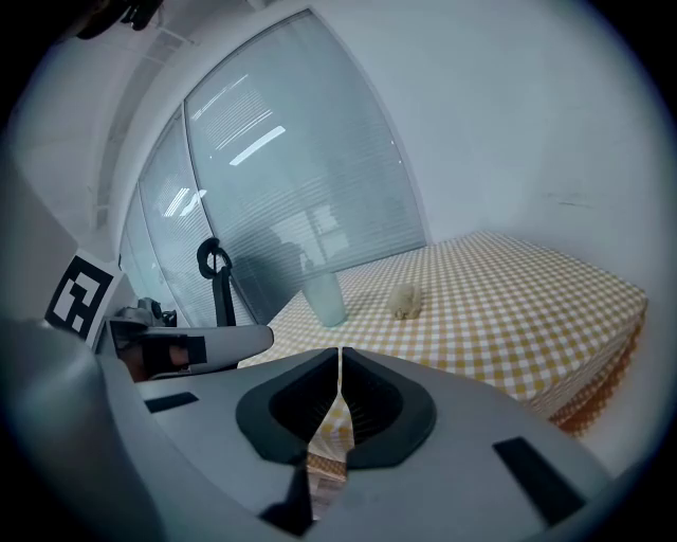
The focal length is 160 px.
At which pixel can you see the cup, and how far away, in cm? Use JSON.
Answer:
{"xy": [326, 296], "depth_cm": 29.7}

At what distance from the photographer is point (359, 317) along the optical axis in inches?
12.78

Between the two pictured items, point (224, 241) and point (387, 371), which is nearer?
point (387, 371)

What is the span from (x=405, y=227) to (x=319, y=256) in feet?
1.320

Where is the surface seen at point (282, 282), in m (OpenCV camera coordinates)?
(-0.306, 0.064, 0.838)

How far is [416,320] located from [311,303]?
19.8cm

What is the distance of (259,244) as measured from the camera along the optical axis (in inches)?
31.15

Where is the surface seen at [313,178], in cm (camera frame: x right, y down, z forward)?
(-11.1, -39.7, 63.1)

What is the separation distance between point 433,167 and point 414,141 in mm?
125

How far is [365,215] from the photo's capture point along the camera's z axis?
0.644m

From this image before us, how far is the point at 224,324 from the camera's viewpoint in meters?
0.522

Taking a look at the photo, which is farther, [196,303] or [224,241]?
[196,303]

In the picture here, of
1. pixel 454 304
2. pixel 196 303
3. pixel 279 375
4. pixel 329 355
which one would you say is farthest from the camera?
pixel 196 303

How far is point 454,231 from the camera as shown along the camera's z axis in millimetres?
553

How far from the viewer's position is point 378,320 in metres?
0.290

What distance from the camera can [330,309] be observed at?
30.7 centimetres

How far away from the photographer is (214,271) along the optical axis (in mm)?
582

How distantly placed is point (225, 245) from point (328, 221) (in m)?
0.655
